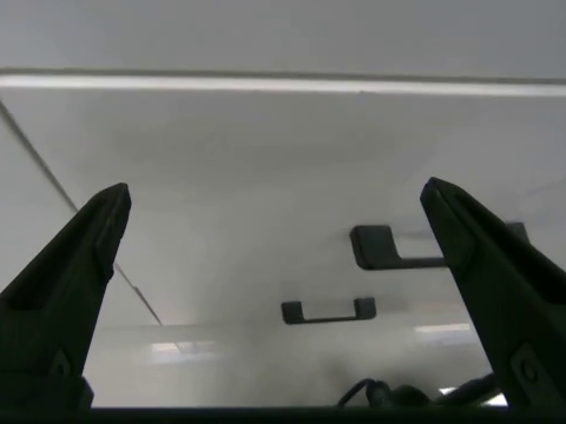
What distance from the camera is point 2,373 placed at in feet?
0.20

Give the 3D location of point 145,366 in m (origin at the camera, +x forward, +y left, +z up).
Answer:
(0.527, 0.197, -0.222)

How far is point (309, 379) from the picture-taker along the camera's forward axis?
57.3cm

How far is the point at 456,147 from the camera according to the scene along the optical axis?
15.4cm

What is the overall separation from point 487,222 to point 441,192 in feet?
0.06

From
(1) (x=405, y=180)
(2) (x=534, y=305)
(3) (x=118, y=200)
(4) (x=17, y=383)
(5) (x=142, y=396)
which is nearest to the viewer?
(4) (x=17, y=383)

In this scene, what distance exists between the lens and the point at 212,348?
1.822ft

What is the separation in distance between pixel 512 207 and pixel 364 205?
0.268 feet

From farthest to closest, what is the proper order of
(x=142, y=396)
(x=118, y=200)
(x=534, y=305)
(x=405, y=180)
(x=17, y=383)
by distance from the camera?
(x=142, y=396) > (x=405, y=180) > (x=118, y=200) > (x=534, y=305) > (x=17, y=383)

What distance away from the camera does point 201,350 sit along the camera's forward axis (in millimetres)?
551

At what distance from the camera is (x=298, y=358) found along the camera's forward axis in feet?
1.90

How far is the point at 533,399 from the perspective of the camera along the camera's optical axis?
0.08 metres

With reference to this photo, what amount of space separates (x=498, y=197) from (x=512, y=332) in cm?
12.4

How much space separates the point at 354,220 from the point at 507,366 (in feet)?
0.39

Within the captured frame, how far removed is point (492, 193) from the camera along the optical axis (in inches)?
7.52

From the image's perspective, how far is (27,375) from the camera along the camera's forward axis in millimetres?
63

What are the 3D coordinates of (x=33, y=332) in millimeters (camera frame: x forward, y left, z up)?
(68, 47, -23)

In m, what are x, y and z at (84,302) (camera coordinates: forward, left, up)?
(0.088, 0.048, -0.022)

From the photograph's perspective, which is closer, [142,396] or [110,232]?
[110,232]

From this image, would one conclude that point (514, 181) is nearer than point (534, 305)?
No

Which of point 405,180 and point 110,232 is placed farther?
point 405,180

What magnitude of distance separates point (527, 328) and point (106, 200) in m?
0.11
